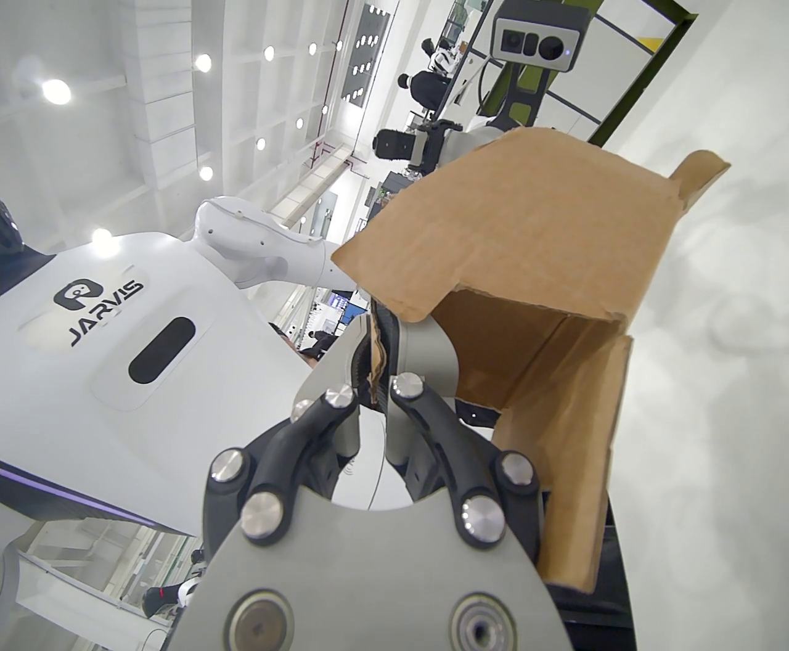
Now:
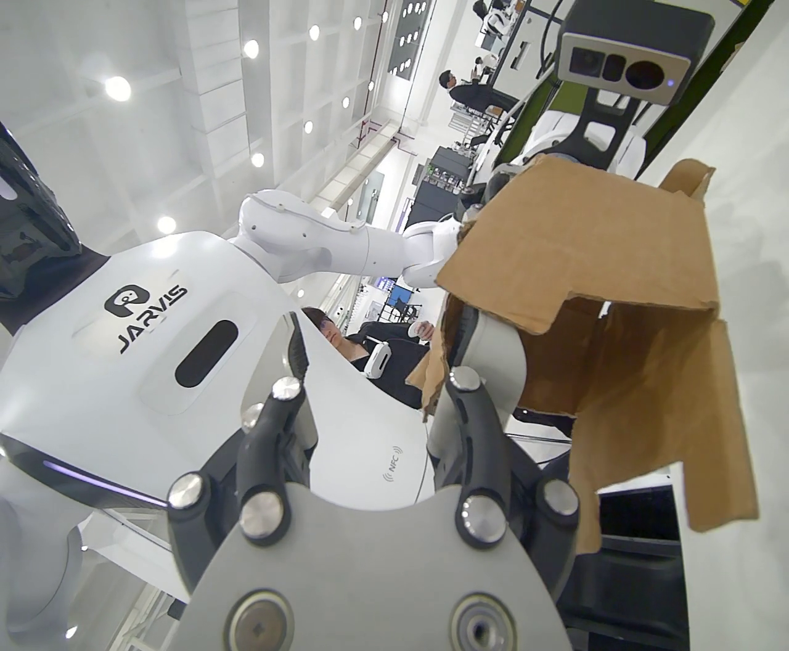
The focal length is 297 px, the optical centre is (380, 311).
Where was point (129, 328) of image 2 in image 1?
[81, 321]
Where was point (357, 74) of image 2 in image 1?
[311, 97]
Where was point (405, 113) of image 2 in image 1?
[358, 138]
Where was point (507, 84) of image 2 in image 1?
[453, 117]
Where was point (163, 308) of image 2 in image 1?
[117, 302]
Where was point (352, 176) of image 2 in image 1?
[305, 194]
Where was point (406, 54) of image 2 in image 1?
[359, 83]
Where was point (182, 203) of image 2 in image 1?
[120, 214]
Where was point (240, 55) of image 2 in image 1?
[191, 68]
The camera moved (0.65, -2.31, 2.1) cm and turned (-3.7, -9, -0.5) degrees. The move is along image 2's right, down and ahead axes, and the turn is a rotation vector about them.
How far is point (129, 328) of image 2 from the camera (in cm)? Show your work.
Match in image 1: (81, 321)
Lens distortion: too large to triangulate
Depth ≈ 23.4 cm
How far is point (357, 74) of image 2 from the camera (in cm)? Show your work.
Match in image 1: (311, 97)
Lens distortion: too large to triangulate
Depth ≈ 511.5 cm
